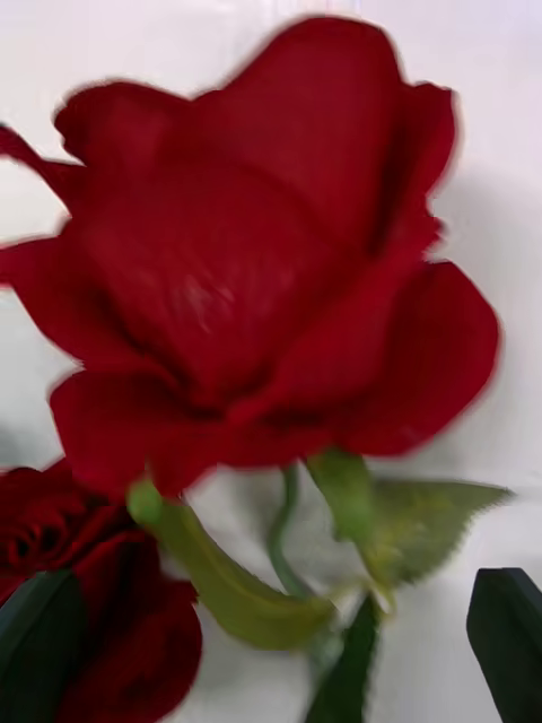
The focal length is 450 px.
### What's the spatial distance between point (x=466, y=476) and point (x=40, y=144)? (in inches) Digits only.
6

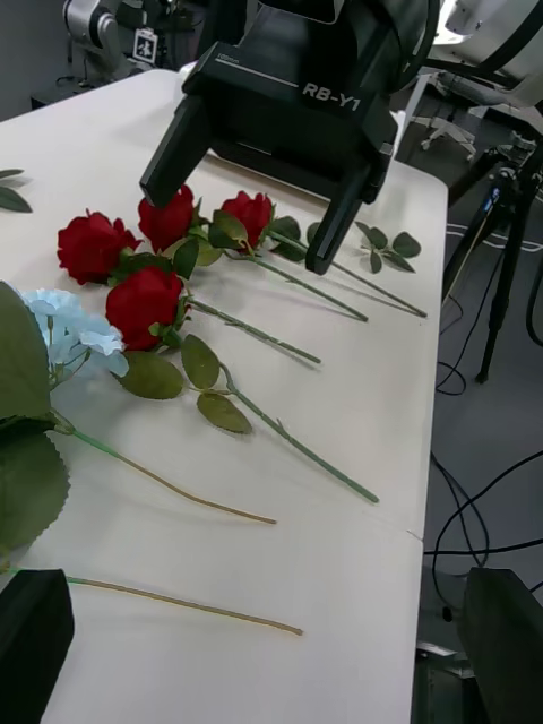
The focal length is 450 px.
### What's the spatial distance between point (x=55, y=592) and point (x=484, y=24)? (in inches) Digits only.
16

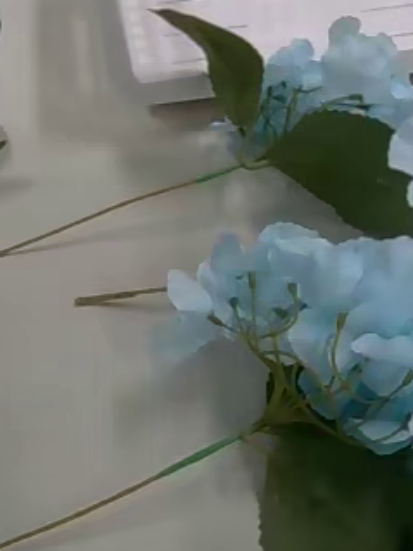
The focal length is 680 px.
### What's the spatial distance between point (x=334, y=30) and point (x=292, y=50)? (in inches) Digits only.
2

